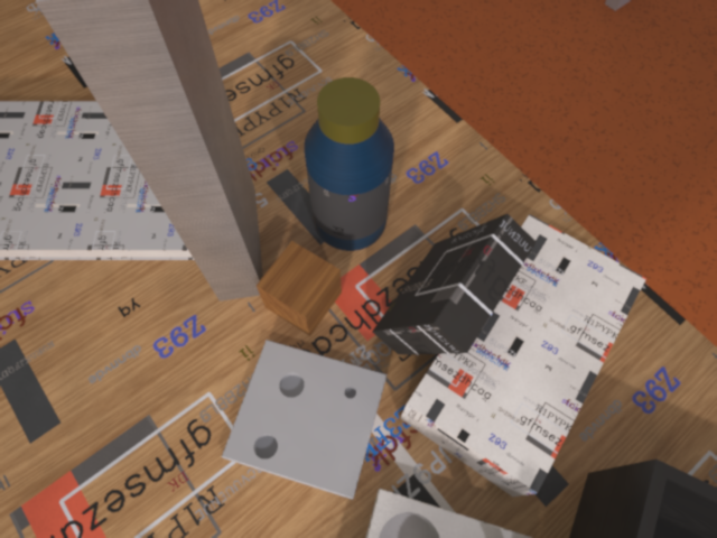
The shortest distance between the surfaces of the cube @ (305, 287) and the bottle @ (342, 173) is 23 millimeters.
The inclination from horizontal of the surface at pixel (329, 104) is 0 degrees.
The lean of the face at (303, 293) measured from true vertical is 90 degrees.
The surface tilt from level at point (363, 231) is 90 degrees.
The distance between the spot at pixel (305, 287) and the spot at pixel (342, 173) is 67 millimeters.
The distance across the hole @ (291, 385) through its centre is 14 millimeters.
